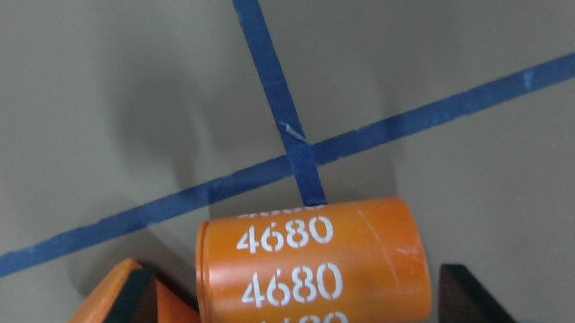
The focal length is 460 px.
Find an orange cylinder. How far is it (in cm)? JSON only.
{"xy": [336, 268], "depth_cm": 15.9}
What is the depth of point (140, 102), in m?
0.195
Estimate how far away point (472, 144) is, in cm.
19.7
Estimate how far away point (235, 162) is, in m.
0.199
